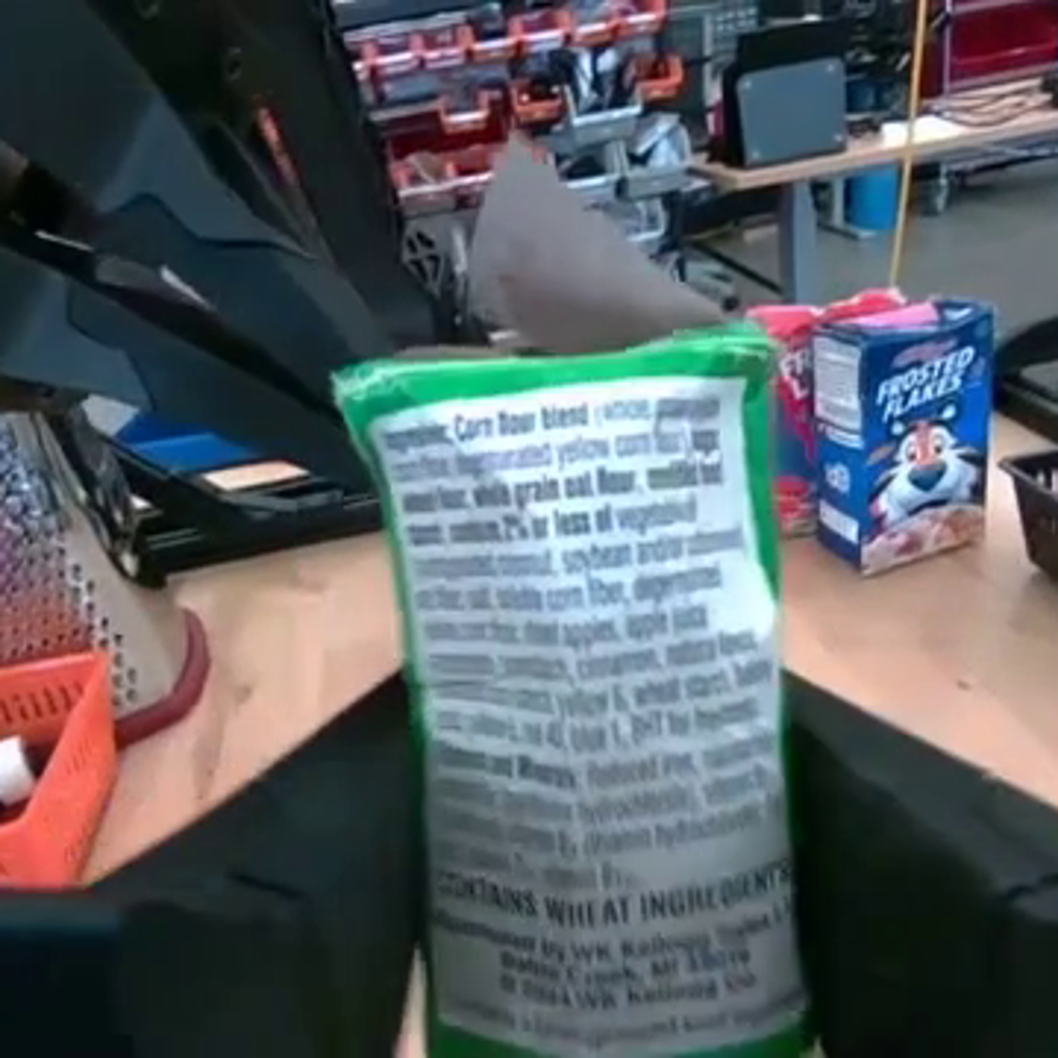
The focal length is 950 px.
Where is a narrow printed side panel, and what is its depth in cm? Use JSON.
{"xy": [580, 592], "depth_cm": 7.7}
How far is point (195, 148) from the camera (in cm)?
12.1
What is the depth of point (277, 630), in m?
0.526
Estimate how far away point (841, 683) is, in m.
0.406
